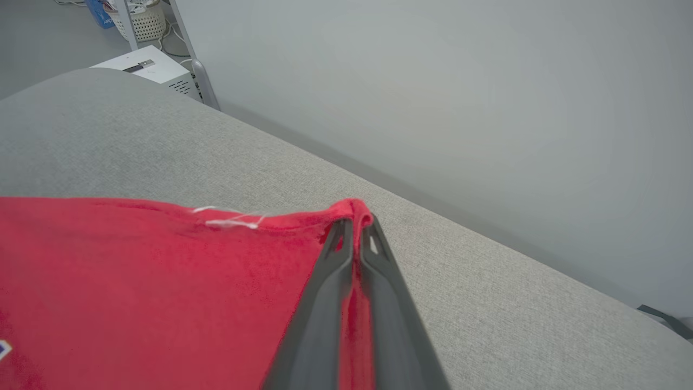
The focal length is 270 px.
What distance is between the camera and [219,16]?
0.530 meters

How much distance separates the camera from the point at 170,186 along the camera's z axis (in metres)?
0.302

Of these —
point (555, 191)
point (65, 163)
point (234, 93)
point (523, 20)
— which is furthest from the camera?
point (234, 93)

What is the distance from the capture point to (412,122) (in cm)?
44.8

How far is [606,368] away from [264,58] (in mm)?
676

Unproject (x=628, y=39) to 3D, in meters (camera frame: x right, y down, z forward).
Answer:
(0.277, -0.152, 0.240)

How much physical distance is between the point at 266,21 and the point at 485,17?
0.367 metres

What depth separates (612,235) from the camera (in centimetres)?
38.5

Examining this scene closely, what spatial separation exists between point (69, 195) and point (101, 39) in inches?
61.76

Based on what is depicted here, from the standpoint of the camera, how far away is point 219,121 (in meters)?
0.396

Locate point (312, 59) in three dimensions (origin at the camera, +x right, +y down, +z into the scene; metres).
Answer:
(-0.059, -0.244, 0.475)

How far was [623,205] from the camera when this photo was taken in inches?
13.71

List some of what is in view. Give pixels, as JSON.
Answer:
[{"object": "shirt", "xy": [135, 271]}]

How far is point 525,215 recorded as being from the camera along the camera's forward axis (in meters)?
0.450

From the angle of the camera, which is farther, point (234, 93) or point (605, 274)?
point (234, 93)

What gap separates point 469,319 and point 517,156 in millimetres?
262

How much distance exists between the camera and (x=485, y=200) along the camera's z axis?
1.556 feet

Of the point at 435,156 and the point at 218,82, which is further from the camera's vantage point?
the point at 218,82
